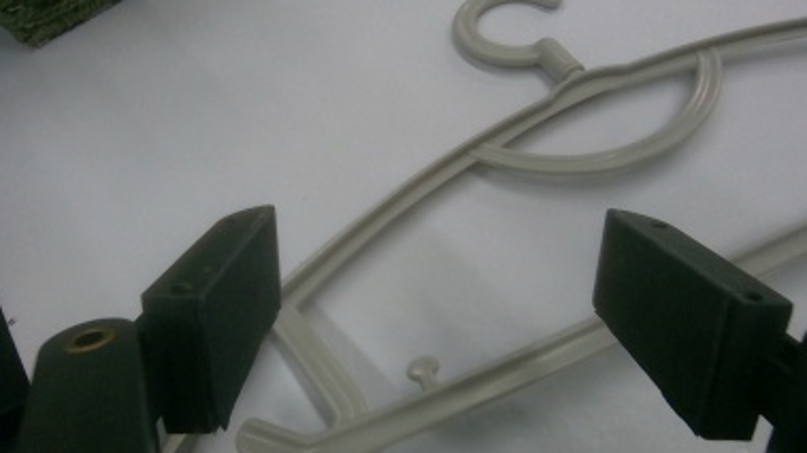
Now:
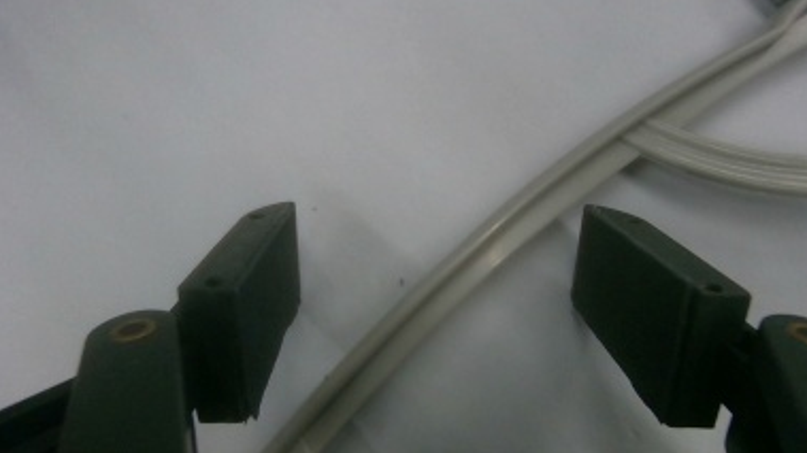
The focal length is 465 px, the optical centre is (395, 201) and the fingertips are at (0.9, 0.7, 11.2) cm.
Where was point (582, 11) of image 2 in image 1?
[453, 94]
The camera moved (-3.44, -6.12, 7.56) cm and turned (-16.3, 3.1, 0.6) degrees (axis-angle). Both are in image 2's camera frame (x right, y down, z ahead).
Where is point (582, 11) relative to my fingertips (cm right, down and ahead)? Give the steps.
Match in image 1: (453, 94)
Lens distortion: small
With the camera's turn undone = (453, 94) rotated by (16.3, -3.1, -0.6) degrees = (431, -59)
Parallax in x = 431 − 582 = -151 px
Pixels from centre = 431 − 395 = 36 px
Depth = (focal length × move right − pixels from centre × move ahead) / parallax = (465 × (-3.44) − 36 × 7.56) / (-151) = (-1599.6 − 272.16) / (-151) = -1871.76 / (-151) = 12.4 cm
Right of the camera = (x − centre x) × depth / focal length = (582 − 395) × 12.4 / 465 = 5.0 cm
Down from the camera = (y − centre y) × depth / focal length = (11 − 201) × 12.4 / 465 = -5.1 cm
From the fingertips = (right, down, depth) − fingertips = (5.0, -5.1, 12.4) − (0.9, 0.7, 11.2) = (4.1, -5.8, 1.2) cm
Between the fingers? no
